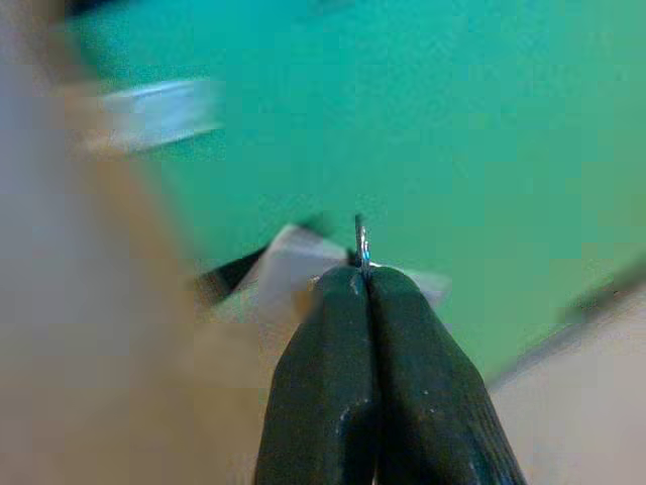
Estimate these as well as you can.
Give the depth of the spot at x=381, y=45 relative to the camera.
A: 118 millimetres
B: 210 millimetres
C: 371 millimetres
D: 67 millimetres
B
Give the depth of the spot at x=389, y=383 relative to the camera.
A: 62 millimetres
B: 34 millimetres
A
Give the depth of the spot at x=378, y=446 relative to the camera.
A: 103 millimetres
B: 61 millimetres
B
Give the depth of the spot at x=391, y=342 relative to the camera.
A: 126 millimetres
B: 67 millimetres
B
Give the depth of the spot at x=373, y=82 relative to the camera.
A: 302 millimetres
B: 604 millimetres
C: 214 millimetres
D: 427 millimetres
C
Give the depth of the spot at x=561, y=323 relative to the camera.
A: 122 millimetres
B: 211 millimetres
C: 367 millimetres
C
